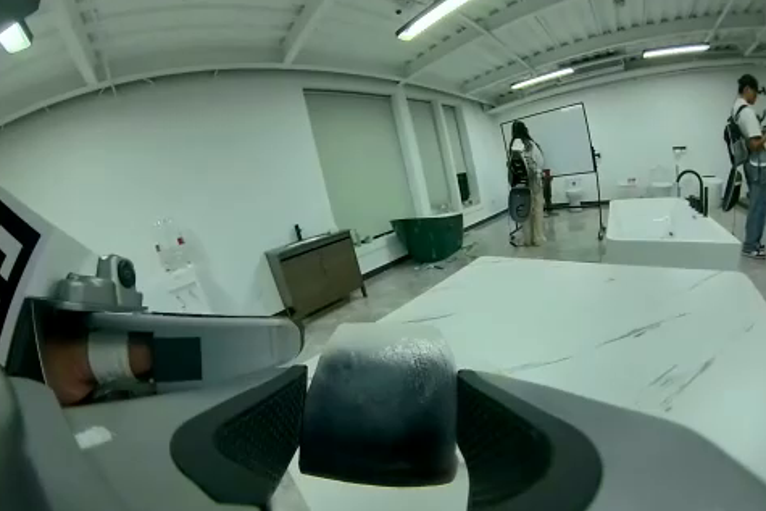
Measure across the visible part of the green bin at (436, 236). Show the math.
Physical span ≈ 242.3 cm
Edge pixels: (402, 241), (463, 234)
Span in the image = √((463 − 402)² + (241 − 234)²) = 61 px
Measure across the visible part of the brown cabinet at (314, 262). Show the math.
Physical span ≈ 199.7 cm
Edge pixels: (306, 239), (329, 306)
Span in the image = √((329 − 306)² + (306 − 239)²) = 71 px
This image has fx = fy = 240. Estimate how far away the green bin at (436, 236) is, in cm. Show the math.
Distance from the camera = focal length × physical span / span in the image = 240 × 242.3 / 61 = 953.3 cm
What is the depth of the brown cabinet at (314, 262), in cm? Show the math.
Distance from the camera = focal length × physical span / span in the image = 240 × 199.7 / 71 = 675.0 cm
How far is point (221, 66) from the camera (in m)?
5.253
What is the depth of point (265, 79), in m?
6.574
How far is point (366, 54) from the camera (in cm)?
785.7
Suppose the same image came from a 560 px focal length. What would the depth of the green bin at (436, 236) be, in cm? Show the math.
Distance from the camera = focal length × physical span / span in the image = 560 × 242.3 / 61 = 2224.4 cm
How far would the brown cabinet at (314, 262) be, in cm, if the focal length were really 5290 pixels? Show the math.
Distance from the camera = focal length × physical span / span in the image = 5290 × 199.7 / 71 = 14879.1 cm
